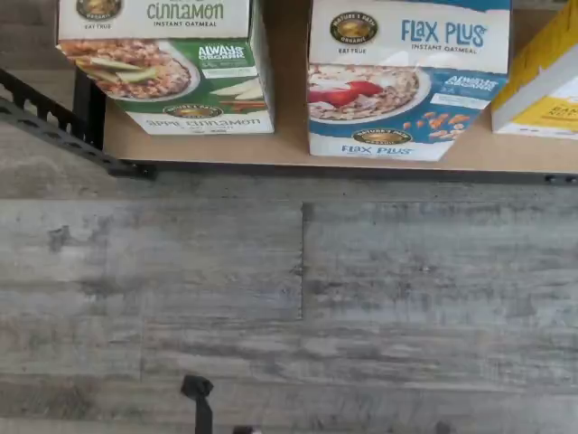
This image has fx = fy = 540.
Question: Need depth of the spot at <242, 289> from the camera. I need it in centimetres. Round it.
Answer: 61

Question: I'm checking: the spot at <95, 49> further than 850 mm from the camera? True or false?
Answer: False

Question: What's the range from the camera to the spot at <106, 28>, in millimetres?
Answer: 346

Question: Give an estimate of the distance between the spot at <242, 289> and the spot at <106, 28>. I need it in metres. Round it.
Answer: 0.33

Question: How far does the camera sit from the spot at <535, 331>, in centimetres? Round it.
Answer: 59

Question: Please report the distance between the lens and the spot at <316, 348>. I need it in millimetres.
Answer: 601

